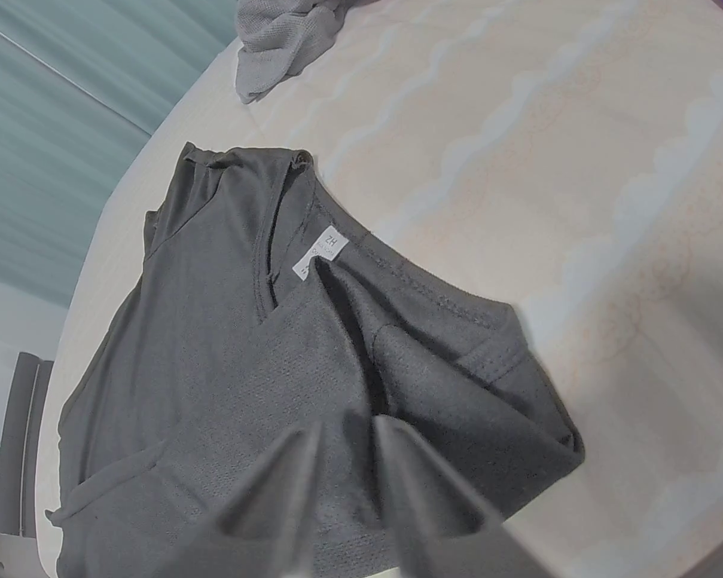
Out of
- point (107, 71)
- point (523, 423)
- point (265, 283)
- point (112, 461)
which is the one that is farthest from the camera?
point (107, 71)

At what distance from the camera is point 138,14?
2.785ft

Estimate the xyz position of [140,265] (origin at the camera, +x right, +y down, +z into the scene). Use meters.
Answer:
(-0.285, -0.026, 0.343)

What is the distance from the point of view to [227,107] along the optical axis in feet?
1.30

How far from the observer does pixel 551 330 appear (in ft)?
0.31

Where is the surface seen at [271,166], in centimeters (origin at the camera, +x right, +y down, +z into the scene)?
(-6.6, -9.0, 21.1)

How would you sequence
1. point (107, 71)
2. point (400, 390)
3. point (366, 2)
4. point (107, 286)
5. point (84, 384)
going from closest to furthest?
point (400, 390) → point (366, 2) → point (84, 384) → point (107, 286) → point (107, 71)

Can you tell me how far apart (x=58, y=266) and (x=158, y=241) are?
2.35 meters

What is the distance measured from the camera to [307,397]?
0.11 meters

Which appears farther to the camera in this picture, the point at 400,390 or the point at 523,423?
the point at 400,390

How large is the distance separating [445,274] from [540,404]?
6.0cm

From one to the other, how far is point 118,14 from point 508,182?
1.75m

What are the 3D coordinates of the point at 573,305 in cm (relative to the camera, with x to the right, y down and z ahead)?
(7.0, 0.7, 9.2)

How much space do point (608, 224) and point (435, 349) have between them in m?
0.08

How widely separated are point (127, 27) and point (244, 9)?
1.36 meters

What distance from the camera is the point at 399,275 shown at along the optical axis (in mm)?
132

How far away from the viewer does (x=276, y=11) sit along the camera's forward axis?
265mm

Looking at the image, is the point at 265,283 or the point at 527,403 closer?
the point at 527,403

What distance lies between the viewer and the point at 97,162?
1265 millimetres

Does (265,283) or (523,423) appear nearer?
(523,423)

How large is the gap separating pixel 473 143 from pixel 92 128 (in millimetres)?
1898

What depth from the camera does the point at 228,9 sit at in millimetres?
998

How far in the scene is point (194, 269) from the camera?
24.0 centimetres
